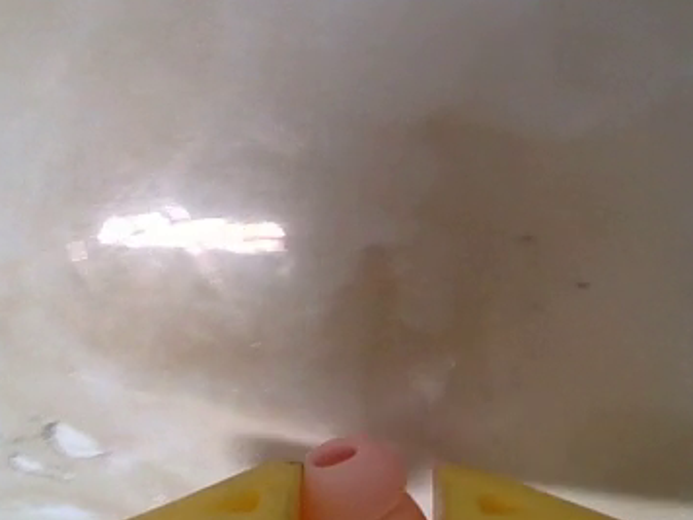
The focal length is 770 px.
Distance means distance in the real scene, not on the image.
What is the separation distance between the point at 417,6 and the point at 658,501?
2.58 inches

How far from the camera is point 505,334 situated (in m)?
0.087

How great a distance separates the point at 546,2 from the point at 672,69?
0.52 inches

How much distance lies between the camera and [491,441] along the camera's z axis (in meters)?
0.095

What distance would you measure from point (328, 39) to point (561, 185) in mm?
28

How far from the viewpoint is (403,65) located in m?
0.075

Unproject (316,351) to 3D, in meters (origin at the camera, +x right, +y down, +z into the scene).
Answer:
(-0.004, 0.011, 0.095)

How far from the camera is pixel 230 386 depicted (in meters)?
0.102

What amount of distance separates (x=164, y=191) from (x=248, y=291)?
1.5 cm

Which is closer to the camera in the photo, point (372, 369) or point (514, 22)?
point (514, 22)

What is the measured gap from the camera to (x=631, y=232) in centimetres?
7.7

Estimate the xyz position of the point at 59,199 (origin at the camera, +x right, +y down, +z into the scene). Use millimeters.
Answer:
(-35, -7, 94)

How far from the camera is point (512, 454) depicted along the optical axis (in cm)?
9.5

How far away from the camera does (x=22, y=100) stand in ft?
0.289

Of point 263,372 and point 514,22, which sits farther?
point 263,372

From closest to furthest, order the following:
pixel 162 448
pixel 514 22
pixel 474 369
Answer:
pixel 514 22
pixel 474 369
pixel 162 448

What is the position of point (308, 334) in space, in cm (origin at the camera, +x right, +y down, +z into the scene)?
(-0.5, 0.9, 9.4)

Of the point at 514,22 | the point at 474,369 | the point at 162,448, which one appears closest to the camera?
the point at 514,22

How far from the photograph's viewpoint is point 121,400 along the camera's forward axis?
0.108 m

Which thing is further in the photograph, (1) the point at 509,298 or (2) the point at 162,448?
(2) the point at 162,448

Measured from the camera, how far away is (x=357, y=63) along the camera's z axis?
7.6 centimetres
